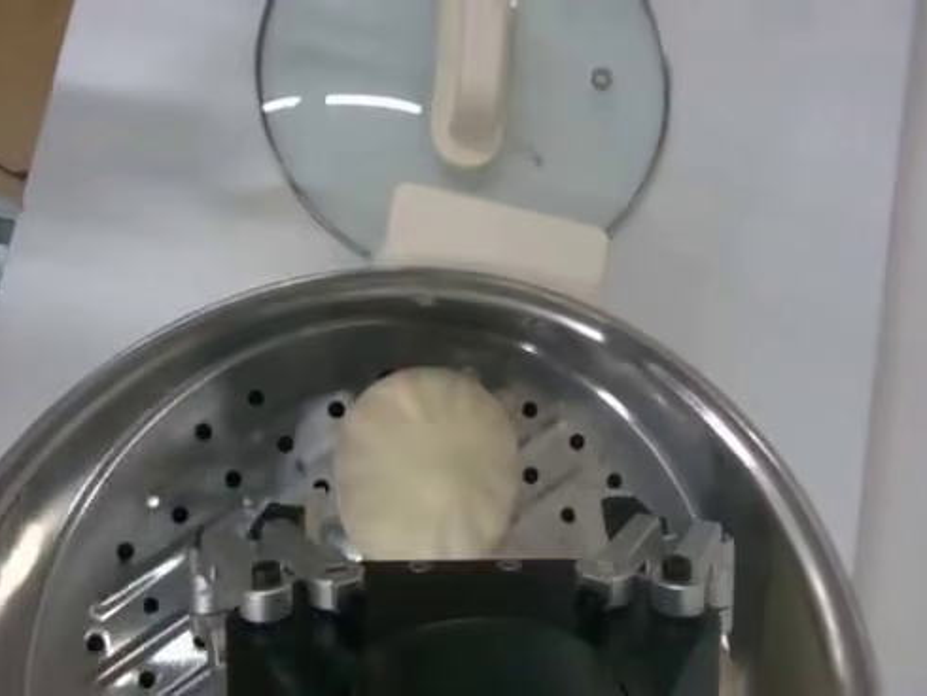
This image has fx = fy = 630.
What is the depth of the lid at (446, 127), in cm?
43.1
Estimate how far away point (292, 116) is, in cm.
41.8
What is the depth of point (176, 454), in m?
0.255
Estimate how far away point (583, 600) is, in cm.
15.3
